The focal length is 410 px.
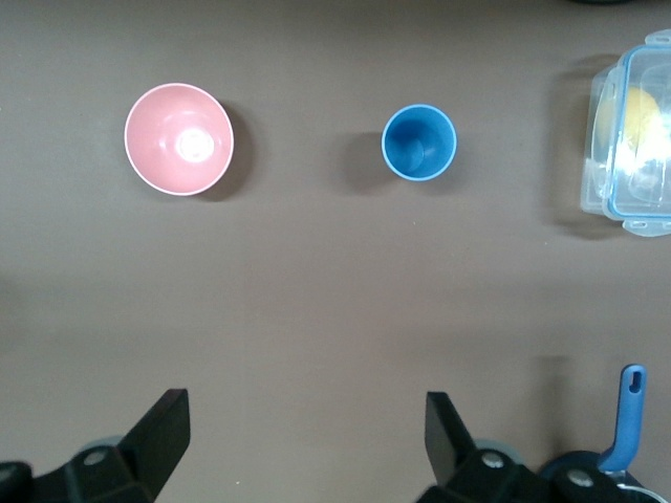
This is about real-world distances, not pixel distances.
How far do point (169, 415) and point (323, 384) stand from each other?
1.591ft

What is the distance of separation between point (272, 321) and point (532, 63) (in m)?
0.50

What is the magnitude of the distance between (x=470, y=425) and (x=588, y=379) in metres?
0.19

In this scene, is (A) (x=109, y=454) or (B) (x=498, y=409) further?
(B) (x=498, y=409)

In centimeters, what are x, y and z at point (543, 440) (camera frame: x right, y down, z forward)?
(31.0, 28.3, 60.6)

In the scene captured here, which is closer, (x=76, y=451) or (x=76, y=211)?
(x=76, y=211)

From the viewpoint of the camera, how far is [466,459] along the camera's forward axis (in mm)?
109

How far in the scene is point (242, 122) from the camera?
0.55 m

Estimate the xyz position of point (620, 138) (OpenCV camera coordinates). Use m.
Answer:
(0.334, -0.136, 0.476)

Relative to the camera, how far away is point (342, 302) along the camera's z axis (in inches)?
22.80

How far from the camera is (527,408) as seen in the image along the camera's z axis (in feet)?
1.97

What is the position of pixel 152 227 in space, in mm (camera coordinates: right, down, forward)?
(-261, -35, 567)

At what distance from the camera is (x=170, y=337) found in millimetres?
588

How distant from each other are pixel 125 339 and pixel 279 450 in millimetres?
282

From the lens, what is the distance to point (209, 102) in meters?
0.51

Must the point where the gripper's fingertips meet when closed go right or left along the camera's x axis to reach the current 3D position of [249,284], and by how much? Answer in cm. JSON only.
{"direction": "left", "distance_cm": 11.6}

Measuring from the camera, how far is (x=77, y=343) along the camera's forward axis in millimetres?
589

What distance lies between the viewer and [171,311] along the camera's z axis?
583 mm

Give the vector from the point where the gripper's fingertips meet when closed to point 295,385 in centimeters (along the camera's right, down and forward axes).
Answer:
(-5.2, 13.4, 43.2)

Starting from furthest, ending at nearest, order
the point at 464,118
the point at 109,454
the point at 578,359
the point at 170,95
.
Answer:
1. the point at 578,359
2. the point at 464,118
3. the point at 170,95
4. the point at 109,454

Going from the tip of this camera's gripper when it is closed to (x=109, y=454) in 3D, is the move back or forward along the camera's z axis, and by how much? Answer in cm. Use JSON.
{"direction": "back", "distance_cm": 5.6}

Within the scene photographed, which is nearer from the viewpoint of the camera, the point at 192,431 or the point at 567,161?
the point at 567,161

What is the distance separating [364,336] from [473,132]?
0.32m

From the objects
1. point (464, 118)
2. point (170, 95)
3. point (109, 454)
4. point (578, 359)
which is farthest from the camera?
point (578, 359)

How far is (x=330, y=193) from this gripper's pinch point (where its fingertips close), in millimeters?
421

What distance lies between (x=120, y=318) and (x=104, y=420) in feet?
0.54

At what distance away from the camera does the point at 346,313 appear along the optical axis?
581 mm
